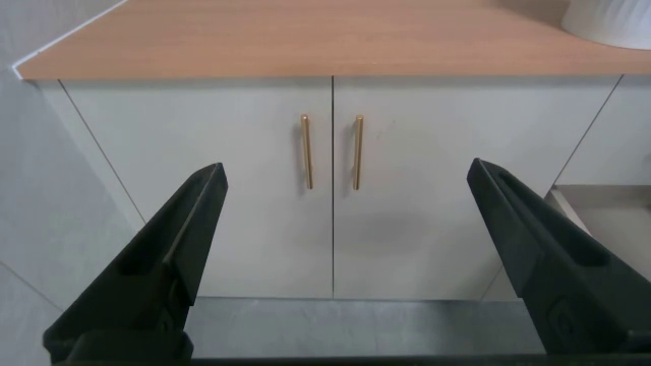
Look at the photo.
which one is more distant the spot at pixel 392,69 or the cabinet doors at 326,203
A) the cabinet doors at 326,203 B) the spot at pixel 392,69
A
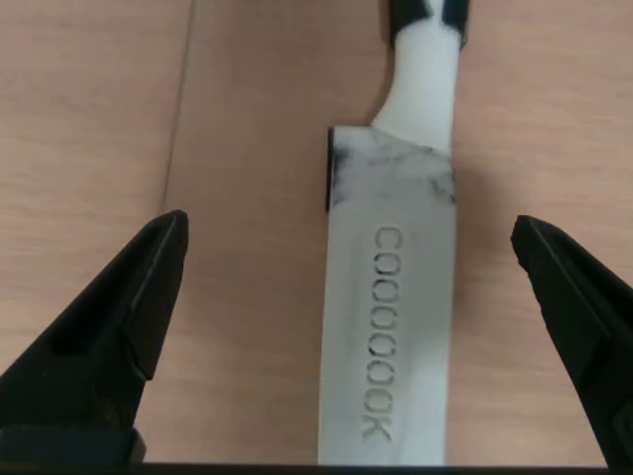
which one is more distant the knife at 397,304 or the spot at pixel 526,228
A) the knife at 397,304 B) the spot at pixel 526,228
A
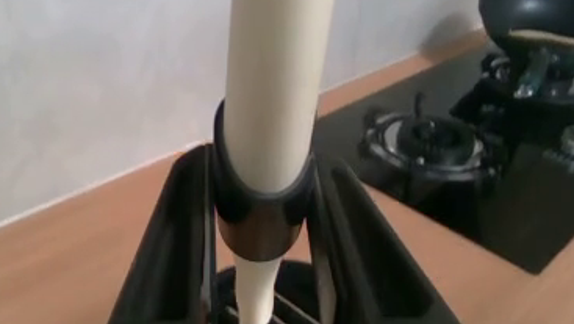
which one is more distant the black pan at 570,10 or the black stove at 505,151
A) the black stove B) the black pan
B
